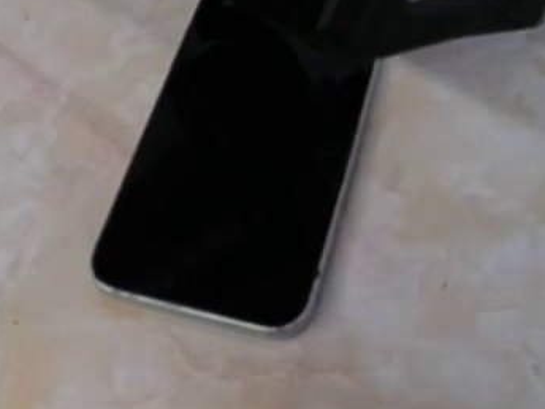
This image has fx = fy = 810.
### If I'm looking through this camera, how far away is pixel column 390, row 145?
(A) 14.7 cm
(B) 26.6 cm
(B)

### Find the distance between the phone located at column 236, row 175 and the camera.
(A) 95.8 cm
(B) 50.0 cm
(C) 26.0 cm
(C)

### Estimate the camera's range to pixel column 339, row 401.
(A) 15.4 cm
(B) 10.3 cm
(C) 22.8 cm
(D) 33.9 cm
(C)

### Give the depth of pixel column 369, row 308 relative to the camera.
(A) 24.0 cm
(B) 3.9 cm
(C) 13.1 cm
(D) 7.1 cm
(A)

### Work out how far pixel column 417, row 322 is from the camera's viewpoint.
(A) 23.6 cm
(B) 48.0 cm
(C) 33.7 cm
(A)

### How far do you reckon the phone located at column 236, row 175 is from pixel column 331, row 370?
(A) 3.3 cm
(B) 7.0 cm
(B)

### Depth reading at pixel column 336, row 289?
(A) 11.4 cm
(B) 52.3 cm
(C) 24.4 cm
(C)

